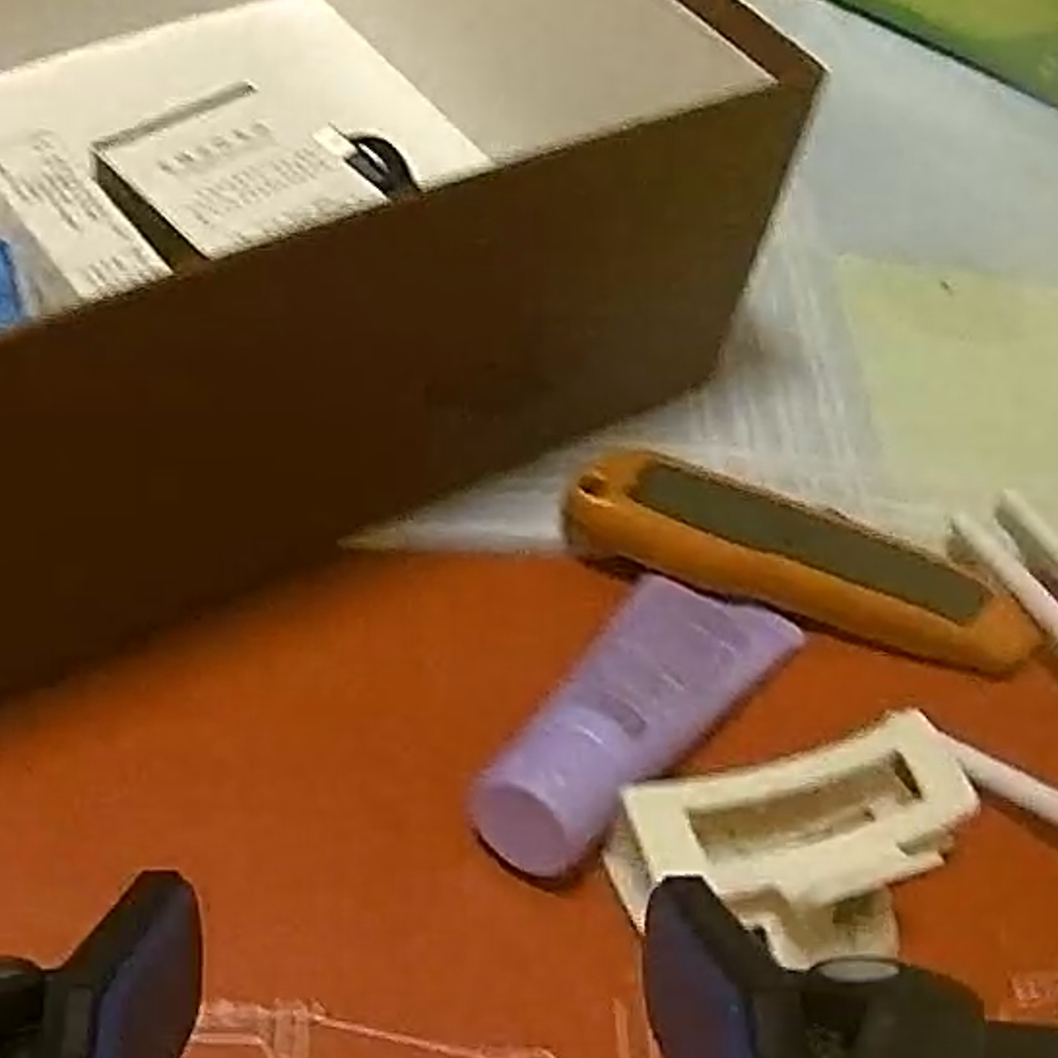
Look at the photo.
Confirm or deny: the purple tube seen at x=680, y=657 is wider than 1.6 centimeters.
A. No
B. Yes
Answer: B
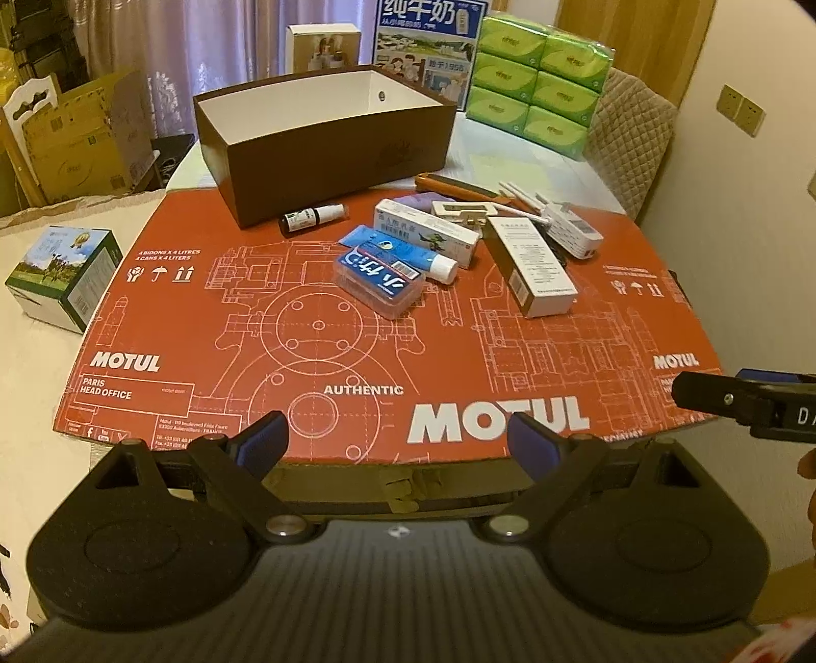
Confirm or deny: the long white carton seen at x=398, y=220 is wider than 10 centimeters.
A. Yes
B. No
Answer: B
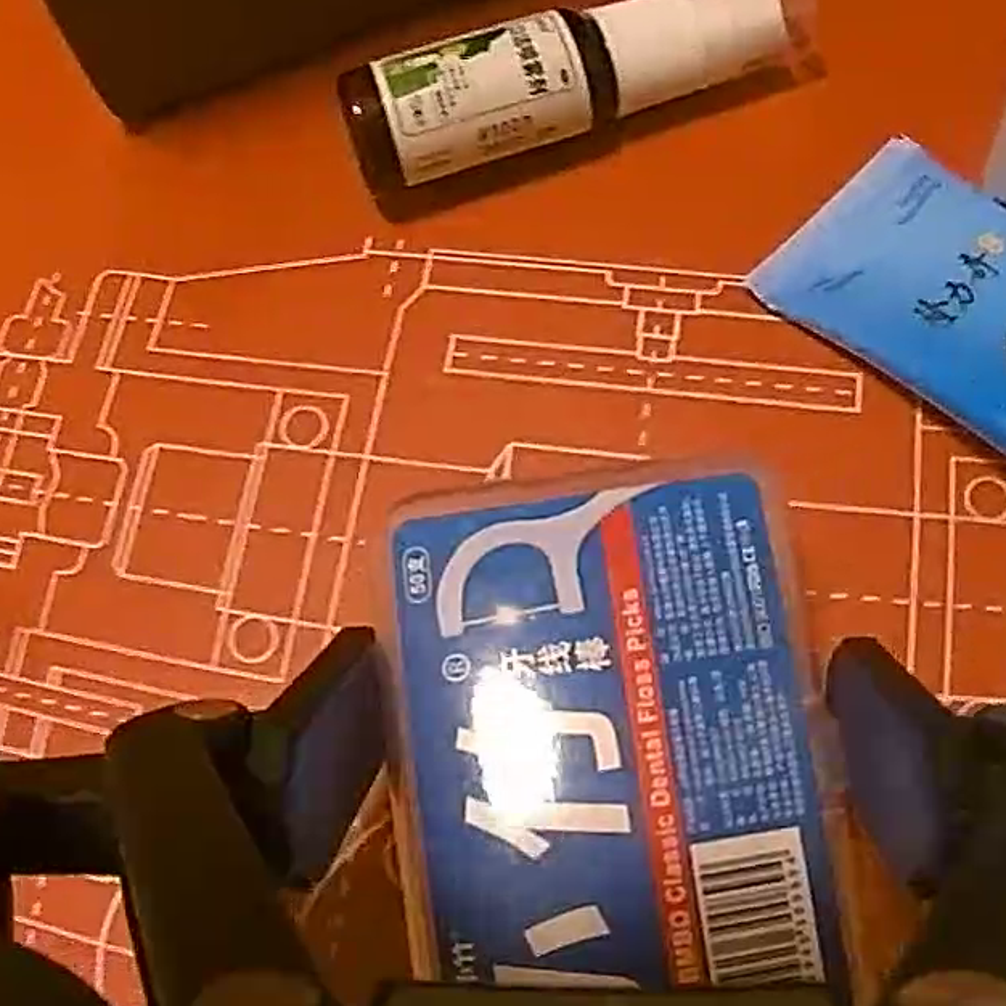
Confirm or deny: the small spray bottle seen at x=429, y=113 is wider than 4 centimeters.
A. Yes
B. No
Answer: B
